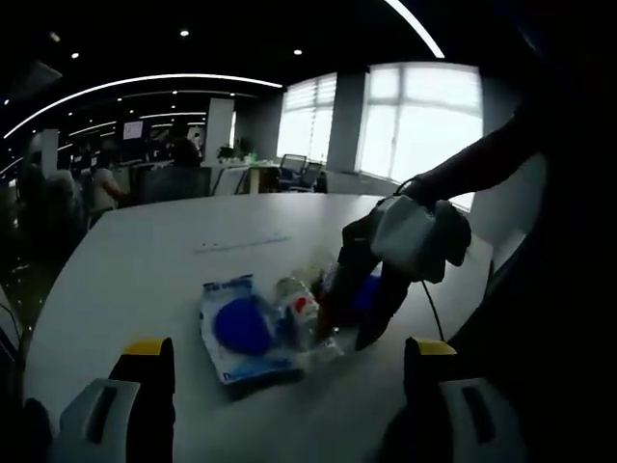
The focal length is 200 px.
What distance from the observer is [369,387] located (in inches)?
8.12

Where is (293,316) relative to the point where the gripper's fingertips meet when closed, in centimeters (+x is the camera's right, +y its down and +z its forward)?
(-0.5, 5.9, 17.1)

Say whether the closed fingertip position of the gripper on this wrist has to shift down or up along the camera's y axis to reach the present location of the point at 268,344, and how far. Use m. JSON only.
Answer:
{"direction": "down", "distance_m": 0.088}

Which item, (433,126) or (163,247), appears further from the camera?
(433,126)

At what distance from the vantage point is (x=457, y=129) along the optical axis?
1.332 meters

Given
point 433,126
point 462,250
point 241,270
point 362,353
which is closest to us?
point 462,250

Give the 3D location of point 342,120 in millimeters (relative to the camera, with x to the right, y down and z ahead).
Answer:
(661, -1860, 2619)

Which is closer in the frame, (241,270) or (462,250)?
(462,250)

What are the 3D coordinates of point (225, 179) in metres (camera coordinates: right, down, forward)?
(-0.462, -0.402, 1.183)

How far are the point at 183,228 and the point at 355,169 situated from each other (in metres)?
2.587

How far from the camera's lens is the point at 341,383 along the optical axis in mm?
214

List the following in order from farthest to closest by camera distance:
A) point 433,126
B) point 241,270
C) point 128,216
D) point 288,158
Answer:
point 288,158
point 433,126
point 128,216
point 241,270

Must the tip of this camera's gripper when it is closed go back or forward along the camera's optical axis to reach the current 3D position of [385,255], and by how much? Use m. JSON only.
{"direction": "forward", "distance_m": 0.050}

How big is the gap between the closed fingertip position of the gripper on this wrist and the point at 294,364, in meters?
0.153

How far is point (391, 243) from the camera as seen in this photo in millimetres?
168

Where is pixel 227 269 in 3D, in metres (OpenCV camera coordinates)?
(-0.152, 0.054, 0.414)

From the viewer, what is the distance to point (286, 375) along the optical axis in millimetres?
222

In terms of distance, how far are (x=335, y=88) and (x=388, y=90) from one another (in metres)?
1.016

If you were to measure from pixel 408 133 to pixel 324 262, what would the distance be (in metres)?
2.285

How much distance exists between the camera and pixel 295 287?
345 millimetres

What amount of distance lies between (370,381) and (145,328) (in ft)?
1.143

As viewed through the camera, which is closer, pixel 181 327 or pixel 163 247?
pixel 181 327

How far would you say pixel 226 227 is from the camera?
604 mm

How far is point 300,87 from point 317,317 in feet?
14.804

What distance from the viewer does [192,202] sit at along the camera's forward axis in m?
0.816

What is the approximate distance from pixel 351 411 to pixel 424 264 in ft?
0.620

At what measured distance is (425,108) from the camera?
1.559 metres
